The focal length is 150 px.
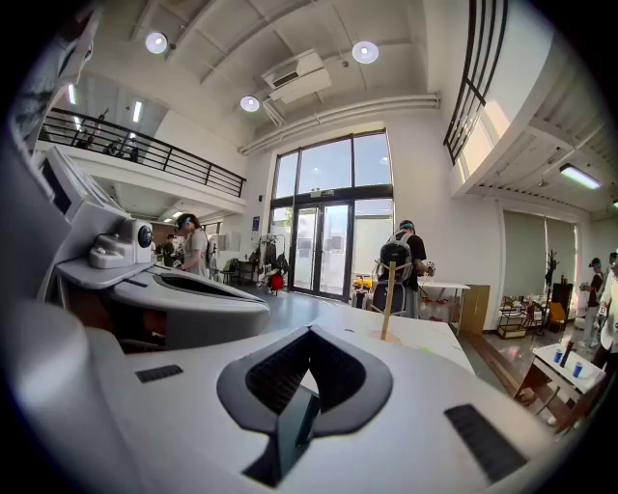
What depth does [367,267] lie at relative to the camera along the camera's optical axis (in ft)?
10.180

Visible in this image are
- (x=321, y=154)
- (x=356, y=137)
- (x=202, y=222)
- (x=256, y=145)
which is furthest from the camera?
(x=202, y=222)

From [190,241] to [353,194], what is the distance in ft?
11.039

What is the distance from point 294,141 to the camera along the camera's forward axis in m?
3.881

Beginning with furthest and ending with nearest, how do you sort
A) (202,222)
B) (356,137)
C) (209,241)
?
(202,222)
(356,137)
(209,241)

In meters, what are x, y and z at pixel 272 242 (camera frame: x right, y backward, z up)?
(-1.012, -3.829, 0.189)

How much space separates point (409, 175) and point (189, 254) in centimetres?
419.5

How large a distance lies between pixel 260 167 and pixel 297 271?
3.738 m

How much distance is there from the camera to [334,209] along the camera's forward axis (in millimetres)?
3526

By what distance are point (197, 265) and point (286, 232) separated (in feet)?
8.665

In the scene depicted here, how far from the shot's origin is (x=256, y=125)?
4.412m

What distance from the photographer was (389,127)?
106.91 inches

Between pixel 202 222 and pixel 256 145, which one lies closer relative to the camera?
pixel 256 145

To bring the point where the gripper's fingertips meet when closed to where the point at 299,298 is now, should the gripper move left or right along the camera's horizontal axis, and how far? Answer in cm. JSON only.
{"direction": "left", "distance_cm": 25.2}

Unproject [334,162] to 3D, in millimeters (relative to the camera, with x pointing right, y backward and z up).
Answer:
(651, -3584, 2368)

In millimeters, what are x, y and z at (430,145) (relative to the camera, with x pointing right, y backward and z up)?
(2653, -2267, 2325)

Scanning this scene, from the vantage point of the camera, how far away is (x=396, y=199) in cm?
268.2

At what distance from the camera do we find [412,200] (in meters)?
2.505

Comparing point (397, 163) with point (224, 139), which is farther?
point (224, 139)

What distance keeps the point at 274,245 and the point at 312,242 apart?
3.361ft

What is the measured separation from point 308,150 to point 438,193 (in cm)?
372.9

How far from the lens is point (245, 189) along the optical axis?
15.440ft

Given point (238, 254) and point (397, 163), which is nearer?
point (397, 163)

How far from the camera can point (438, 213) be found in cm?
224.3

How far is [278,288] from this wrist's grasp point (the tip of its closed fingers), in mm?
3660

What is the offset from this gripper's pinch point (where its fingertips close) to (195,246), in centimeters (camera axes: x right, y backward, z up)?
(-155.7, -157.7, 9.7)

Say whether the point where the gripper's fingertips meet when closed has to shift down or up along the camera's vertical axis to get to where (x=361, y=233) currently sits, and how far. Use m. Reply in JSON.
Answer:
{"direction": "up", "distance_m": 0.436}
